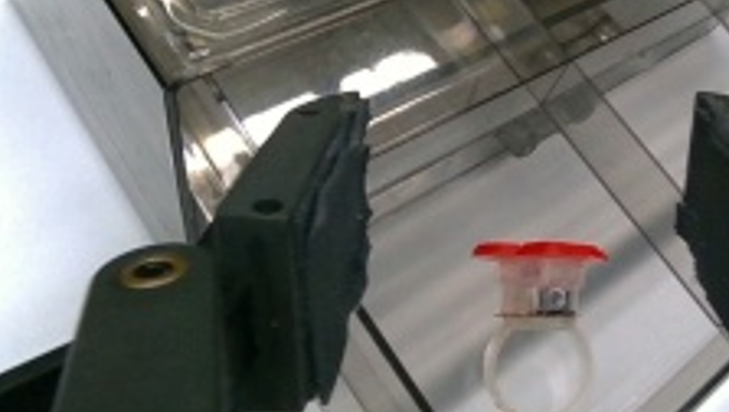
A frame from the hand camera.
* **farther item, the point at (524, 181) vs the point at (116, 53):** the point at (524, 181)
* **camera range to the point at (174, 364):** 6.6 centimetres
* **distance the point at (524, 181) to the point at (384, 407):** 15.0 centimetres
* **3D dist the point at (116, 53) to the point at (174, 364):** 8.0 centimetres
